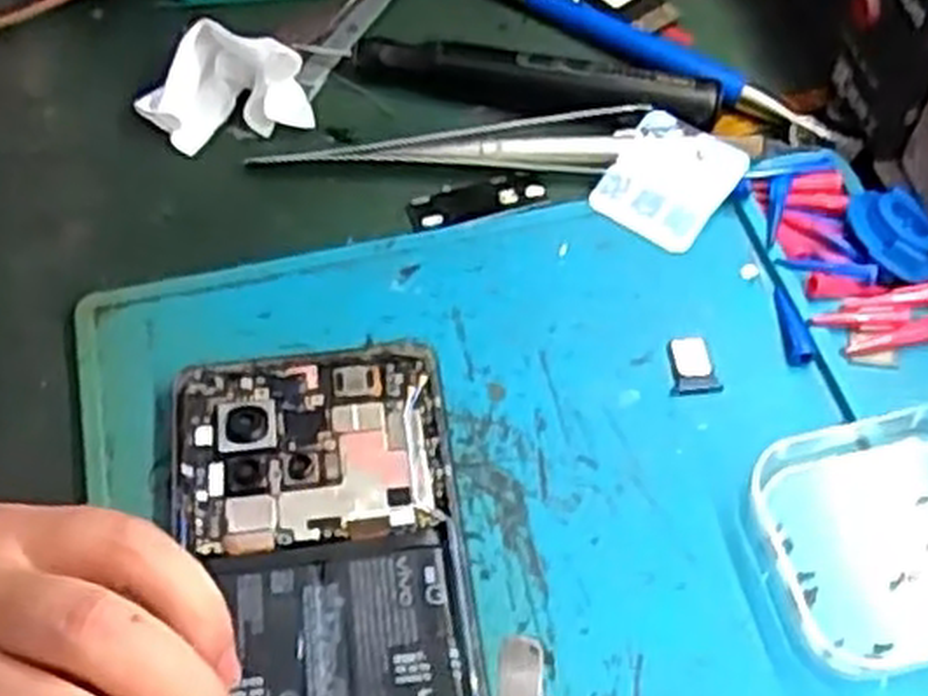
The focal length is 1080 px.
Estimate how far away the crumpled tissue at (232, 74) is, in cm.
36.3
